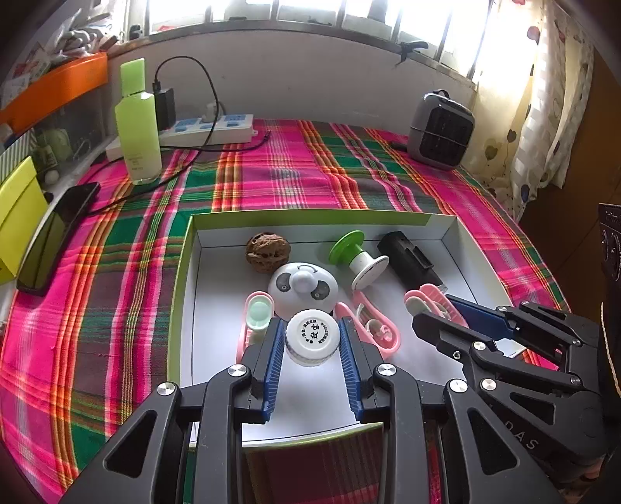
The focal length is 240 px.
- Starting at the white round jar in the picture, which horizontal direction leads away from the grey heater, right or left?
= left
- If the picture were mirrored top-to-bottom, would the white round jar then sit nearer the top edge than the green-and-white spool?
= yes
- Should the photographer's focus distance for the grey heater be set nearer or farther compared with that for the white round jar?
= farther
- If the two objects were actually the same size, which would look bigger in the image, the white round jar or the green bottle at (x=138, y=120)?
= the white round jar
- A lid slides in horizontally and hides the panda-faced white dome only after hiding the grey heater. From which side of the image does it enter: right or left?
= right
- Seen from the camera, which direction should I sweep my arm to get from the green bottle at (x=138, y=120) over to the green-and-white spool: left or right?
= right
